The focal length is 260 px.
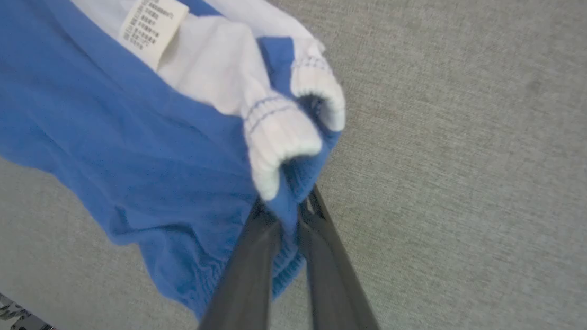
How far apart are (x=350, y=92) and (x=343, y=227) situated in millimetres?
63

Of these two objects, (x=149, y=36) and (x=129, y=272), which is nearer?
(x=149, y=36)

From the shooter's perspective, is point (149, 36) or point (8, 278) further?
point (8, 278)

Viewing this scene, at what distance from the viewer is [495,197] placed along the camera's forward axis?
0.385ft

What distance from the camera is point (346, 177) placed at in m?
0.124

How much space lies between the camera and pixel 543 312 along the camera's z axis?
0.119 meters

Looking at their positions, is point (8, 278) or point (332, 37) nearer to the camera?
point (332, 37)

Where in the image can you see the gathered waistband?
(278, 134)

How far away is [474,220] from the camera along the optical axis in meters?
0.119

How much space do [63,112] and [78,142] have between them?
16 mm

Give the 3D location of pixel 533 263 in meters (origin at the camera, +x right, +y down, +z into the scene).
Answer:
(0.105, 0.043, 0.118)

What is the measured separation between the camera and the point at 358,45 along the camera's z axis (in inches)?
4.71

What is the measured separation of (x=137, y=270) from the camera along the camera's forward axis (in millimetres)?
143

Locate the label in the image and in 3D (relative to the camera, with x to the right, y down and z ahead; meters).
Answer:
(152,25), at (-0.056, -0.056, 0.099)

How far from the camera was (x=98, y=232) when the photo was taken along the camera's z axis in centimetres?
14.4

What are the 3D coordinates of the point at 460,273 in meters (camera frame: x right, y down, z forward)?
(0.075, 0.048, 0.121)

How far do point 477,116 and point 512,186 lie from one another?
0.110 feet

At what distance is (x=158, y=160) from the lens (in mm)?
108

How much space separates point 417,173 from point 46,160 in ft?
0.587
